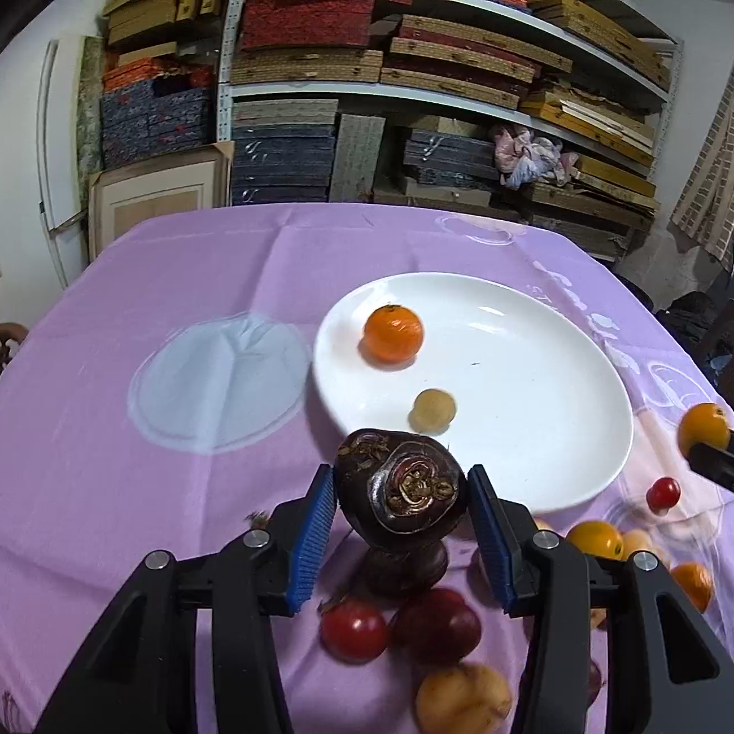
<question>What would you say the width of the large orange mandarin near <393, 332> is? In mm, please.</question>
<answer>45mm</answer>
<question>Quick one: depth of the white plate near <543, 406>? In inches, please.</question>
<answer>10.5in</answer>
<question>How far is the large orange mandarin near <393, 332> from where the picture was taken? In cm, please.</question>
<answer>25.3cm</answer>
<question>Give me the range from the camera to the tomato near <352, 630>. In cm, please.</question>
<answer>12.0cm</answer>
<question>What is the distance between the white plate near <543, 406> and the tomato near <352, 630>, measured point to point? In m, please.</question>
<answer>0.219m</answer>
